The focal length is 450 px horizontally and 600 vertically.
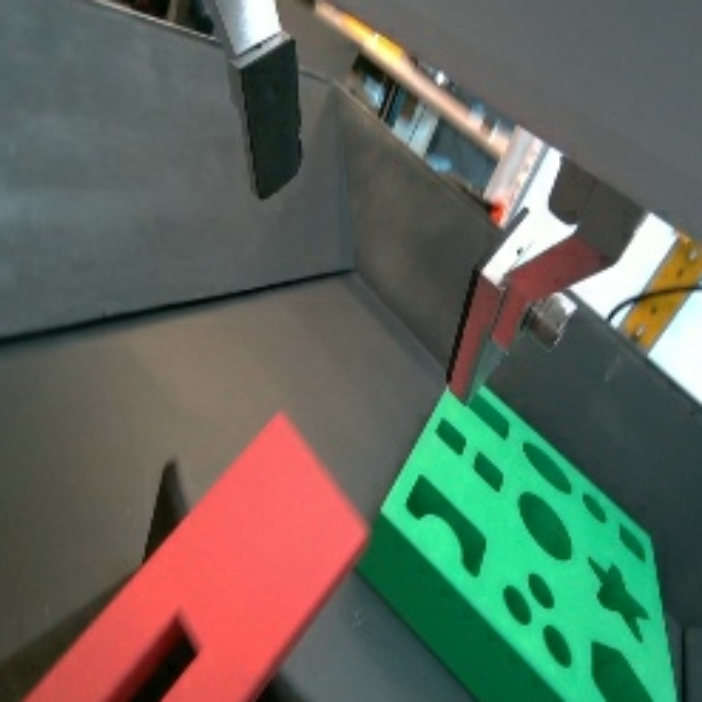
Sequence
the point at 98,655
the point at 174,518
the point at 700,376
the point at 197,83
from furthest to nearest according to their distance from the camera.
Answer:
the point at 700,376 > the point at 197,83 > the point at 174,518 > the point at 98,655

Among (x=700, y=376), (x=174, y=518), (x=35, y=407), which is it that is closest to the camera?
(x=174, y=518)

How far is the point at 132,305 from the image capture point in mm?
379

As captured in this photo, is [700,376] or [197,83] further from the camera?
[700,376]

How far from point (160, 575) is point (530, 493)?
12.85 inches

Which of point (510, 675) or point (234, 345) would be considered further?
point (234, 345)

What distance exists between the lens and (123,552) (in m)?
0.262

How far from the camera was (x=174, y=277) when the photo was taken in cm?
41.3

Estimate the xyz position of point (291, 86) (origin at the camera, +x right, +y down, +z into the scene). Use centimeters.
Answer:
(-2.0, -6.6, 14.7)

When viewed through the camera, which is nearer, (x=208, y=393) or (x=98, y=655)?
(x=98, y=655)

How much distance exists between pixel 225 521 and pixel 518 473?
1.000 feet

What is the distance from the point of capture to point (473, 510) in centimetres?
35.2

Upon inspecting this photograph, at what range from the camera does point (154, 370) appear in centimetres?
35.9

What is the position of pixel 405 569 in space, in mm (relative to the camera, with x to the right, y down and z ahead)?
(38, 115, 312)

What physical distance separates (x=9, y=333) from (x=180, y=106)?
0.751ft

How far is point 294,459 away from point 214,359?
216 mm

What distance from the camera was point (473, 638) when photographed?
0.981 ft

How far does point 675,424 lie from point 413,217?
349mm

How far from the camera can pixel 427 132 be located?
2.129 m

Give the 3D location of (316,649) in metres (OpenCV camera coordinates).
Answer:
(-0.022, 0.142, 0.281)

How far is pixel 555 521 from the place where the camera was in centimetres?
40.3

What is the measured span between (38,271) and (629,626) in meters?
0.513

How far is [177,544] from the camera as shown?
19.6 centimetres
